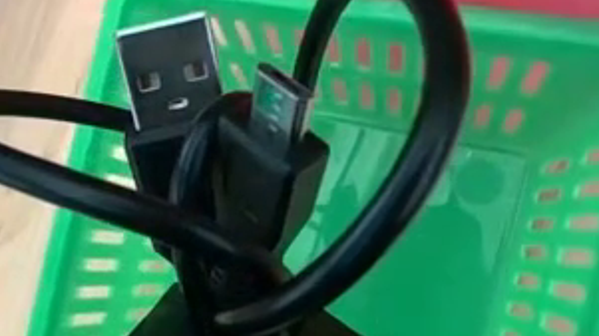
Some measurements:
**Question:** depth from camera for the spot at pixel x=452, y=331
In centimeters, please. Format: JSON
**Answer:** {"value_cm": 17.7}

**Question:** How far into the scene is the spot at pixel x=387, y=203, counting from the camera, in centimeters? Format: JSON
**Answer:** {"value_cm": 6.7}

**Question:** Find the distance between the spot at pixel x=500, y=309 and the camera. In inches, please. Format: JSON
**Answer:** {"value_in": 6.9}

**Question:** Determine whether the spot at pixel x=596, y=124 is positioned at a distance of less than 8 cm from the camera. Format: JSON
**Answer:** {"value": false}

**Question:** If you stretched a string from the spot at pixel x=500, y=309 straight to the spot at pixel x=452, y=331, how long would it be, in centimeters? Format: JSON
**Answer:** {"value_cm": 1.3}

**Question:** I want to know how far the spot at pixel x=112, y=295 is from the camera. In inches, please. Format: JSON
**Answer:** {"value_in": 6.4}

